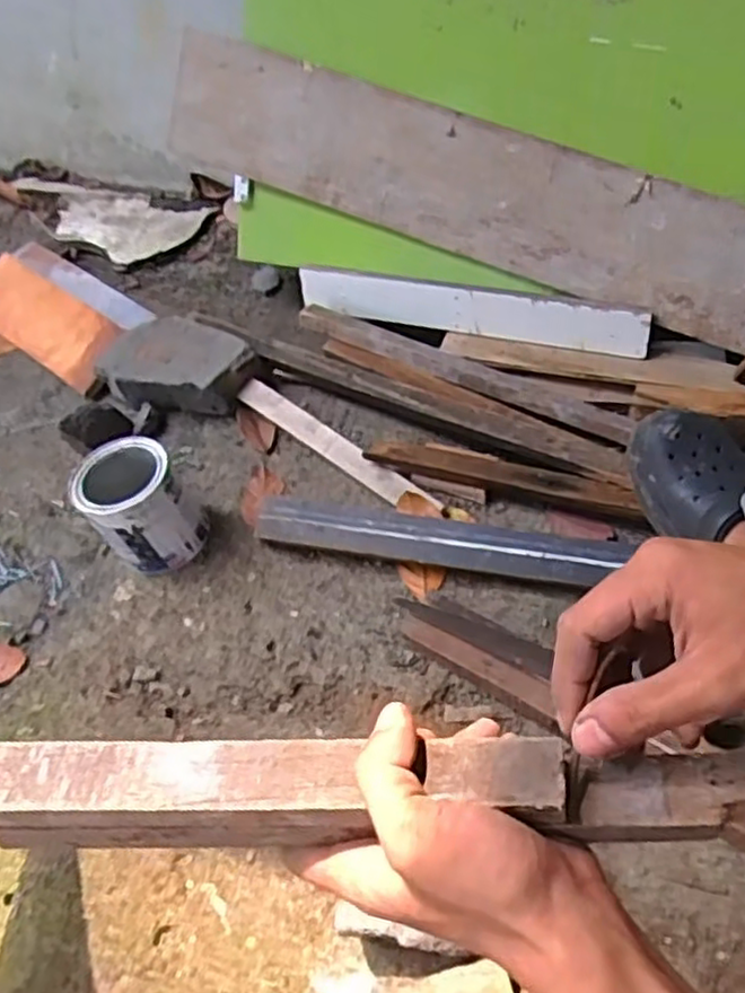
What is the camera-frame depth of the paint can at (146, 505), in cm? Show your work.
Edge pixels: (91, 451), (193, 561)
True size parallel to the image plane ≈ 17.6 cm
Size in the image = √((193 − 91)² + (561 − 451)²) = 150 px
Focal length ≈ 760 px
Depth = focal length × true size ÷ size in the image = 760 × 17.6 ÷ 150 = 89.2 cm
